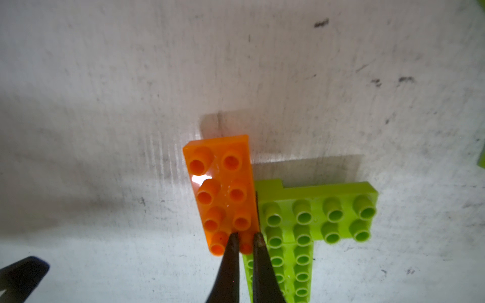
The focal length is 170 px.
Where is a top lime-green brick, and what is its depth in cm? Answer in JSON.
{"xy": [329, 212], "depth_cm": 9.2}
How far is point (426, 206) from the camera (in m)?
0.122
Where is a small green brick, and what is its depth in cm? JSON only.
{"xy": [292, 258], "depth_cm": 11.0}
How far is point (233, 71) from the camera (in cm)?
8.8
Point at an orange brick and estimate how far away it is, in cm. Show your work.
Position in the image: (218, 162)
Endpoints: (196, 200), (254, 193)
Span in the image = √((254 − 196)² + (200 − 193)²) = 58 px
Real span ≈ 3.0 cm
Depth = focal length × real span ÷ span in the image = 170 × 3.0 ÷ 58 = 8.8 cm
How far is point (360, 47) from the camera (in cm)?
8.4
